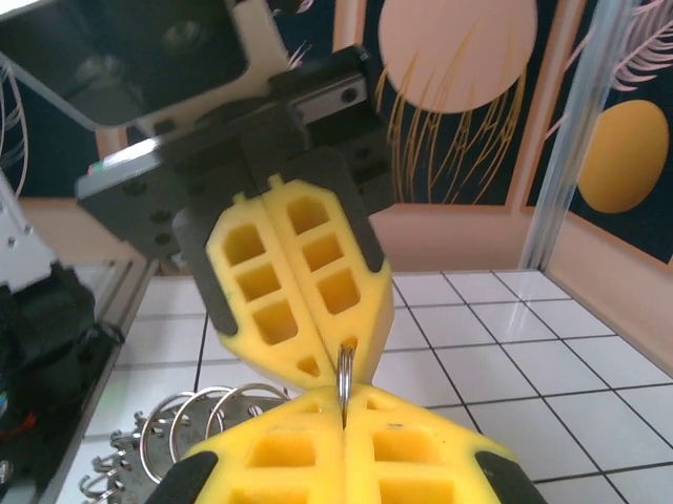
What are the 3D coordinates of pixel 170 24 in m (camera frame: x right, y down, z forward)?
(-0.035, -0.049, 0.086)

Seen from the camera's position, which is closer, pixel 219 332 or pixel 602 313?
pixel 219 332

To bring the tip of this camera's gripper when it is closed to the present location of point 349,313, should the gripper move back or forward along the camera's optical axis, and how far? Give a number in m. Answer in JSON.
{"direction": "forward", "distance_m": 0.018}

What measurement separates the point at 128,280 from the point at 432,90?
0.576 m

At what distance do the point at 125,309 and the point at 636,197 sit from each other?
0.783 meters

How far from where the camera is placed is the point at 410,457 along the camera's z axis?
0.237 ft

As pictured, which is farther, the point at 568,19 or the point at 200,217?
the point at 568,19

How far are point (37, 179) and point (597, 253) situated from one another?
91.6cm

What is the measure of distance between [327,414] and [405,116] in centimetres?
67.1

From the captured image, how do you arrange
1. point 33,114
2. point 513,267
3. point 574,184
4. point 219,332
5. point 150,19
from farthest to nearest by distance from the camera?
1. point 513,267
2. point 574,184
3. point 33,114
4. point 219,332
5. point 150,19

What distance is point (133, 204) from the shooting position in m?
0.127

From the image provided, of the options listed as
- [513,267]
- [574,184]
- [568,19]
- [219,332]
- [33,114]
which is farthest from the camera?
[513,267]

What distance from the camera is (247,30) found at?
99 mm

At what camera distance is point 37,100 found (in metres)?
0.580

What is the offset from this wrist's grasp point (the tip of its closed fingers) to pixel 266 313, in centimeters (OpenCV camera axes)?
(-2.1, -1.9, 2.0)

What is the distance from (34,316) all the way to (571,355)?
627mm

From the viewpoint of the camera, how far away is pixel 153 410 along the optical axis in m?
0.432

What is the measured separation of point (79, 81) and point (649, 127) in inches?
29.78

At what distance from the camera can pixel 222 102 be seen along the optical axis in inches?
5.25

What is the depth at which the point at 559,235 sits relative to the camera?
0.798m

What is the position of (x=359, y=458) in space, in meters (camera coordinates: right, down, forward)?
(0.003, 0.030, 0.062)

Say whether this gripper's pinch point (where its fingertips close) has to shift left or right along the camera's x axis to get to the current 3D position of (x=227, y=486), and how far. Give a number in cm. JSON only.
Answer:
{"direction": "left", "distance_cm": 1.7}

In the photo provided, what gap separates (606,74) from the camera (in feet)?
2.216

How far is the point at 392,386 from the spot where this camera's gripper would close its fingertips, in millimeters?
421

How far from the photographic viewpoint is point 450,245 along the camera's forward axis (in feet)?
2.626

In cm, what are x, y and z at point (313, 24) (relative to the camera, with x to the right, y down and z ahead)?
(-3.2, -33.8, 60.0)

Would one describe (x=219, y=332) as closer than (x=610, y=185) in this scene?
Yes
